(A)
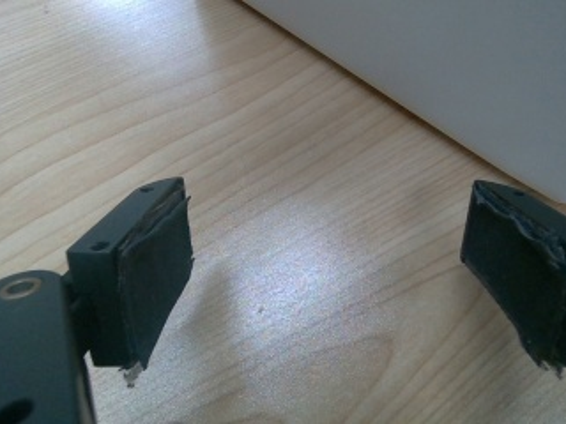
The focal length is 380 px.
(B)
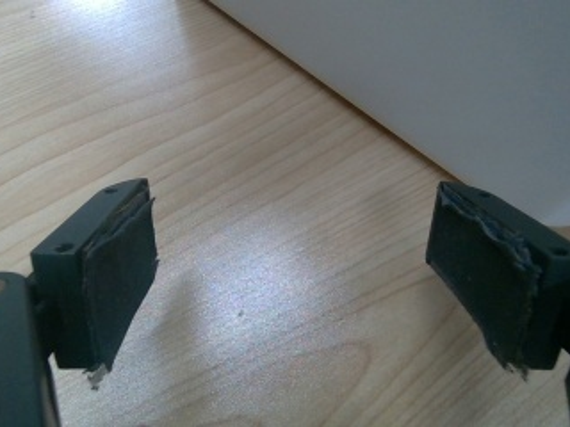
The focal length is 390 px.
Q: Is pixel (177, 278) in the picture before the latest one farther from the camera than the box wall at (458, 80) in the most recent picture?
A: No
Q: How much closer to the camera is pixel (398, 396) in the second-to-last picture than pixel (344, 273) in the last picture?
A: 24 millimeters
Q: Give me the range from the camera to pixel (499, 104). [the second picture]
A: Around 114 millimeters
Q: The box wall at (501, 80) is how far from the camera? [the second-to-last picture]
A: Around 108 millimeters
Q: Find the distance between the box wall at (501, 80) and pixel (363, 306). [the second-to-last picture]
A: Around 78 millimeters
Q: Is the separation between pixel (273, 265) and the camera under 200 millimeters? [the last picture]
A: Yes
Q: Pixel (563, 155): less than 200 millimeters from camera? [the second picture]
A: Yes
